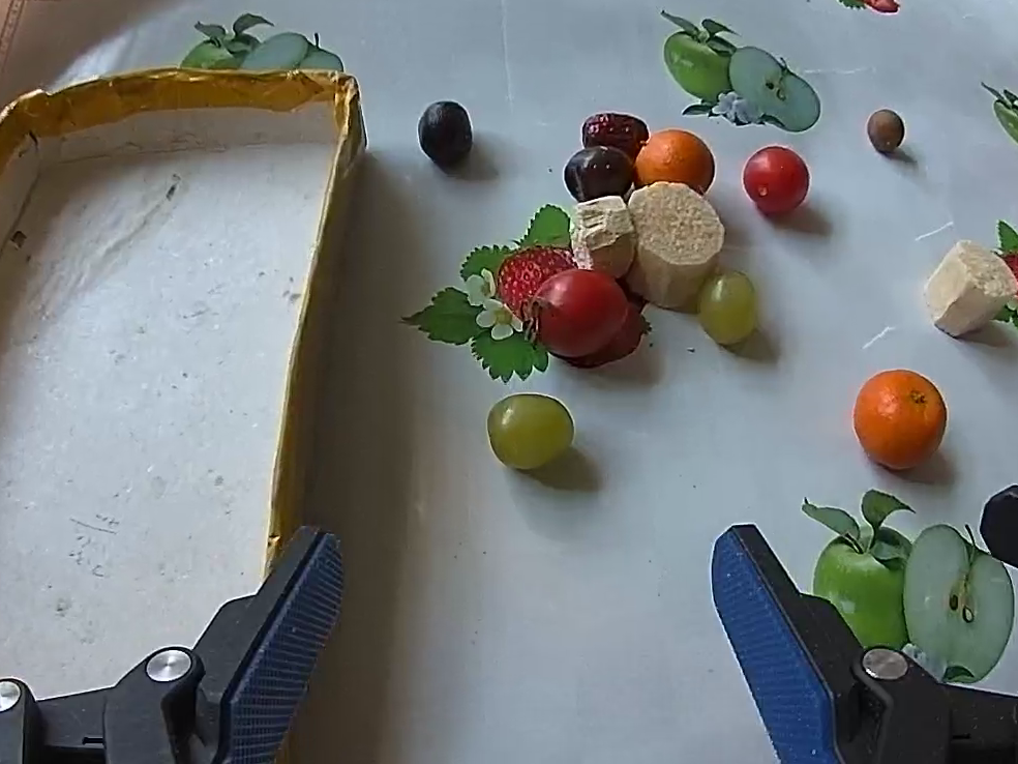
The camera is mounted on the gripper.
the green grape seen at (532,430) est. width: 26 mm.
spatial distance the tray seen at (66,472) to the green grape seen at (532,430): 169 mm.
